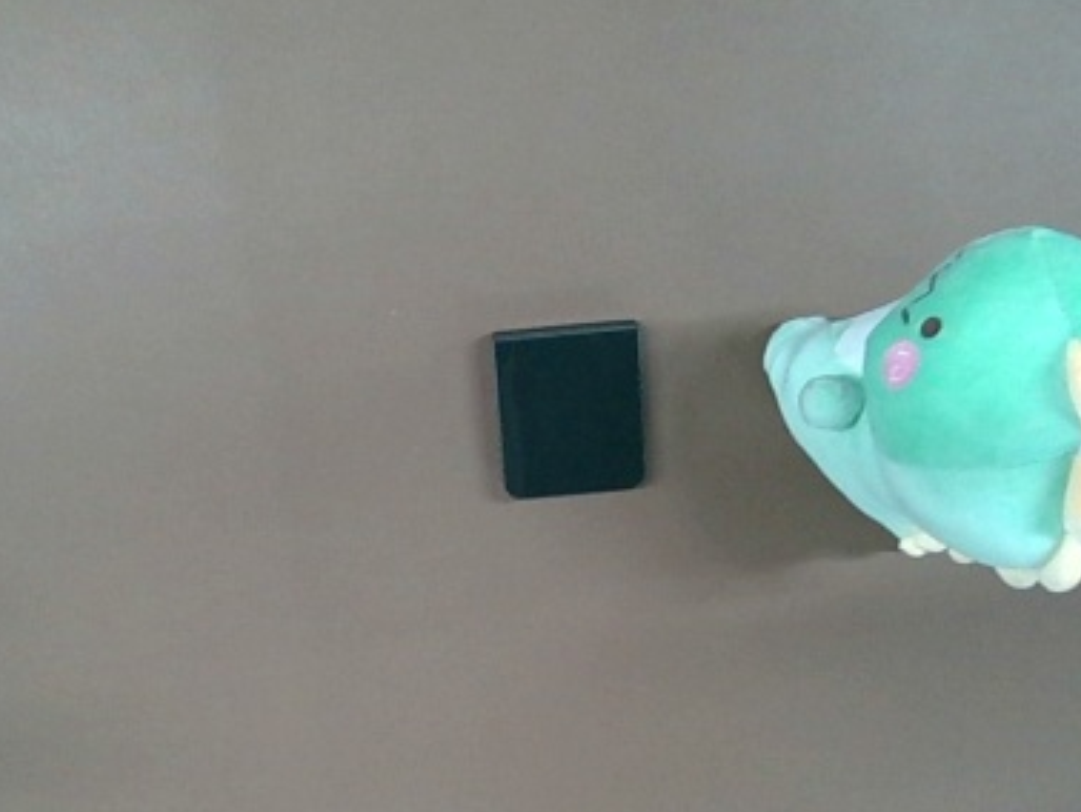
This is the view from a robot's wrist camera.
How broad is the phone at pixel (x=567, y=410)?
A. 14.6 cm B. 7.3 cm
B.
